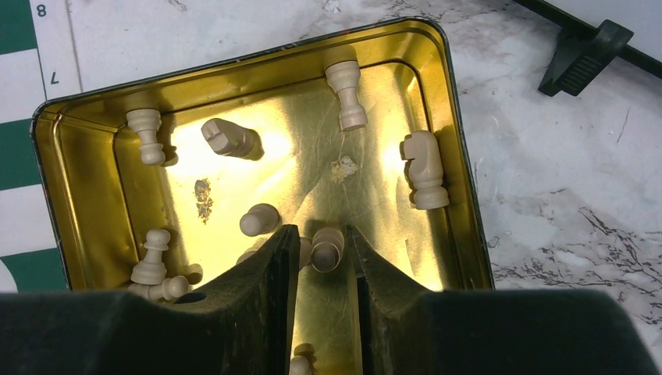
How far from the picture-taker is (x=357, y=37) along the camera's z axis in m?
0.14

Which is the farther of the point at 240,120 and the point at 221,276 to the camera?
the point at 240,120

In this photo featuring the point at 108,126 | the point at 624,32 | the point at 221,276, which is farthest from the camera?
the point at 108,126

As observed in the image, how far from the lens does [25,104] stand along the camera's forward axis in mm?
187

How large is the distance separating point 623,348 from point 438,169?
0.14 meters

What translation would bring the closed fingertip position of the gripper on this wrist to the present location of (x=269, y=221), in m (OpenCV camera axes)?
(-0.026, -0.003, 0.021)

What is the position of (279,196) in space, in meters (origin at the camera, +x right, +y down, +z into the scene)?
(-0.029, 0.004, 0.183)

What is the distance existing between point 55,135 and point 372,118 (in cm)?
14.4

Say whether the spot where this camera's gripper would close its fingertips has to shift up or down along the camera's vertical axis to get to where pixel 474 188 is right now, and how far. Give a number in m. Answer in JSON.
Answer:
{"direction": "up", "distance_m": 0.019}

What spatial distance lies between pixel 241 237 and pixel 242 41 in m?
0.11

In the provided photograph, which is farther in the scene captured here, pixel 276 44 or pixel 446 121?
pixel 276 44

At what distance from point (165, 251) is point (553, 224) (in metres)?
0.21

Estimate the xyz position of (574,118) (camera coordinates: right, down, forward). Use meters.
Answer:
(0.130, -0.038, 0.180)

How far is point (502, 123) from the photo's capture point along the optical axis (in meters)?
0.18

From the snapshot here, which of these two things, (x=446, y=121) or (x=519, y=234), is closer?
(x=446, y=121)

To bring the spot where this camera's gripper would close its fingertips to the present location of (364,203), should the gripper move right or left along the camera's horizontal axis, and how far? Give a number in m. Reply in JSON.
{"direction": "right", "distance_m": 0.022}

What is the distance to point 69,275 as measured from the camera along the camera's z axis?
0.14m

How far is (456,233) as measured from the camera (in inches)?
6.67

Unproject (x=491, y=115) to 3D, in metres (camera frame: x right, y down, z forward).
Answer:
(0.085, -0.040, 0.181)

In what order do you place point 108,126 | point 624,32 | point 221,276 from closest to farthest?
point 221,276 → point 624,32 → point 108,126

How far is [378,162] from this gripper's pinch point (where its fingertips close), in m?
0.05

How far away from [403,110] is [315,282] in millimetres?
103

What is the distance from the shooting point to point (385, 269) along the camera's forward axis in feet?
0.30

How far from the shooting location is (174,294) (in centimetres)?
17.1

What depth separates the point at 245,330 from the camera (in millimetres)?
64

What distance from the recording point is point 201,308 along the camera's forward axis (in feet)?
0.20

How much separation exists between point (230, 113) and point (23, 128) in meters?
0.12
